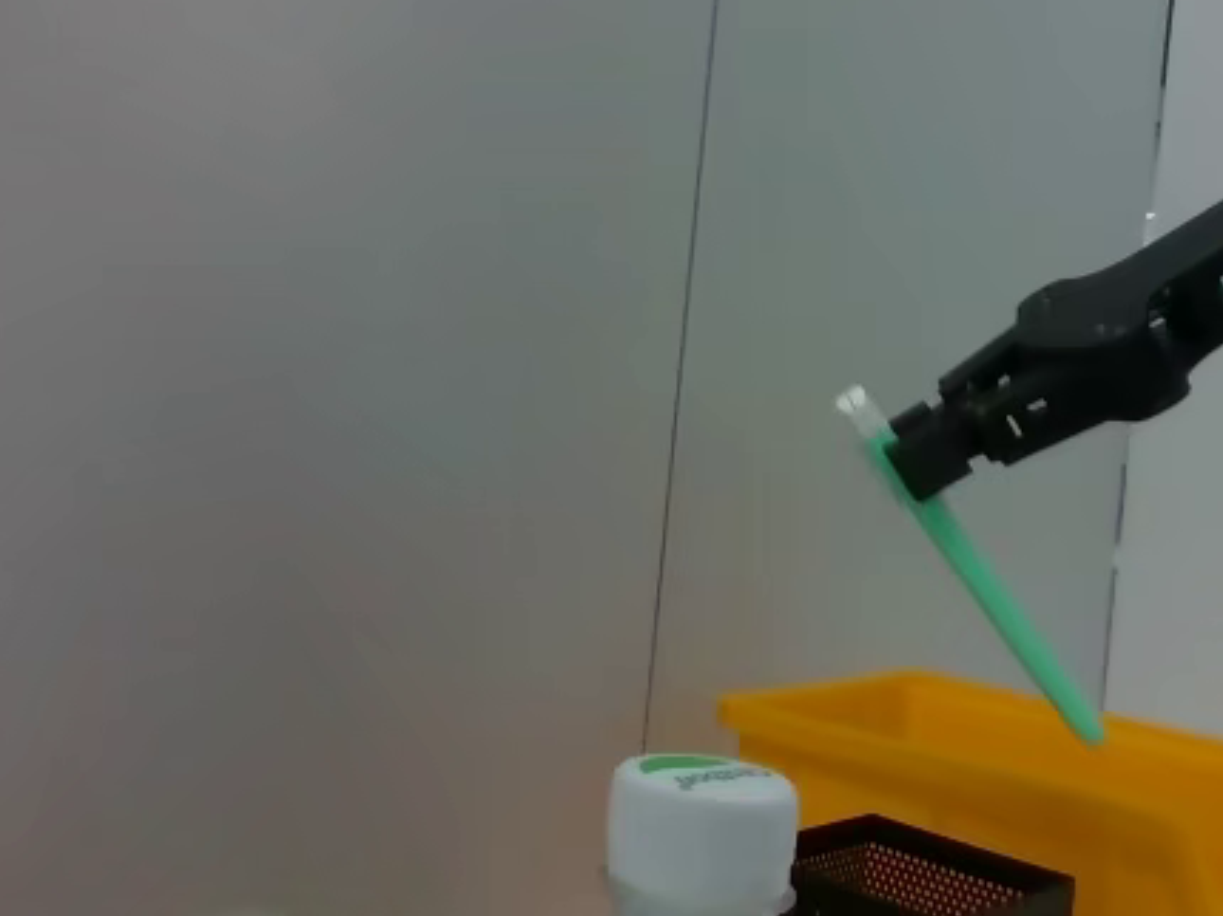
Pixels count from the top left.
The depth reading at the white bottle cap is 0.282 m.
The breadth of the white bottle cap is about 0.031 m.
